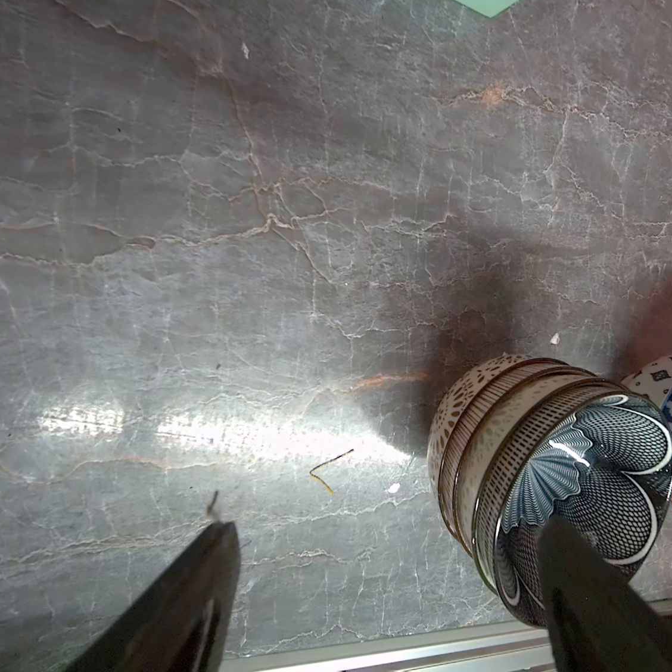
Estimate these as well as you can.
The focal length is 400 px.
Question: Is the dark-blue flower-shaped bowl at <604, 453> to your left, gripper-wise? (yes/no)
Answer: No

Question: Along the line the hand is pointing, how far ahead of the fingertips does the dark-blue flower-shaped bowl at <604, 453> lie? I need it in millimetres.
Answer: About 108 millimetres

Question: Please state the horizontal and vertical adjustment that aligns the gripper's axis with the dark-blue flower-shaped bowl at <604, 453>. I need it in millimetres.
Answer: 124 millimetres to the right and 83 millimetres down

